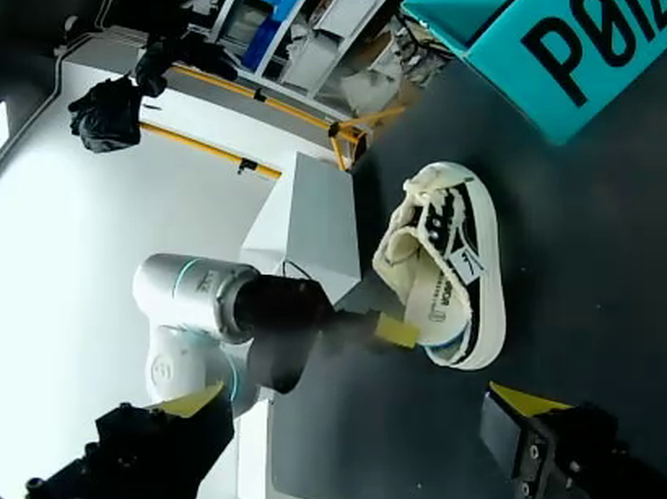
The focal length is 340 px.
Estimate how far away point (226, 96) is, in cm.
202.3
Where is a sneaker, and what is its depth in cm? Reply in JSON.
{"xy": [449, 246], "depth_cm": 32.0}
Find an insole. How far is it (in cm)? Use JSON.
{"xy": [435, 311], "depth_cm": 32.6}
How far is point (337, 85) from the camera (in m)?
2.444
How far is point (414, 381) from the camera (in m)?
0.406
